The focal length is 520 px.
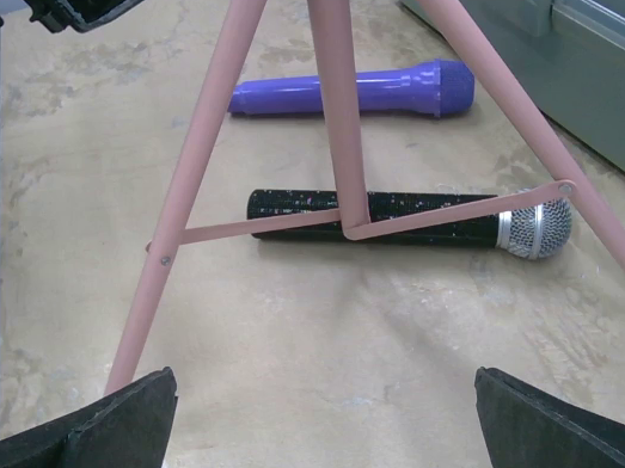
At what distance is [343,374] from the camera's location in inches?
13.60

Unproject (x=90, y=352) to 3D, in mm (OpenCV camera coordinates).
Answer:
(-164, 88, 385)

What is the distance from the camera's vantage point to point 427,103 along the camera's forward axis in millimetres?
464

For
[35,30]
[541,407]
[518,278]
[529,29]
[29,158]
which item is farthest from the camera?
[35,30]

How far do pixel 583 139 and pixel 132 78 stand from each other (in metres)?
0.465

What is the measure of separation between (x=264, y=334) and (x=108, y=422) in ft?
0.900

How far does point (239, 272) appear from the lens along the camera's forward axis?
40.8 cm

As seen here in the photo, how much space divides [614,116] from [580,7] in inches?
3.28

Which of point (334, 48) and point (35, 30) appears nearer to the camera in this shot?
point (334, 48)

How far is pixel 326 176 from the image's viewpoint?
457 mm

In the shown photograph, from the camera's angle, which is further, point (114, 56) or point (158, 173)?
point (114, 56)

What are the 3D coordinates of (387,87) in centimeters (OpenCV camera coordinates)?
(6.8, -13.2, 47.1)

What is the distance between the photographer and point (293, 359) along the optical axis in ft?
1.173

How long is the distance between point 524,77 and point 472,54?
0.251 meters

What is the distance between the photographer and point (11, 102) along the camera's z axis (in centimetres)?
59.5

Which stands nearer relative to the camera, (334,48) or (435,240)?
(334,48)

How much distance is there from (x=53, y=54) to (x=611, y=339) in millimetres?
663

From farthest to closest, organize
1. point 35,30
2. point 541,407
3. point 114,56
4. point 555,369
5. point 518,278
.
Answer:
point 35,30 > point 114,56 > point 518,278 > point 555,369 > point 541,407

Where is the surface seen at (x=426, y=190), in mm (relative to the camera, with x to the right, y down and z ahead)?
(95, -36, 430)

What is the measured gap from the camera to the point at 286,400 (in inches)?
13.41

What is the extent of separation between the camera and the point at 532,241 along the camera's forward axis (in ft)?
1.136

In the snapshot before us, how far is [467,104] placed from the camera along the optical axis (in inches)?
18.29

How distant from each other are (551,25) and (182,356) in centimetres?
36.7
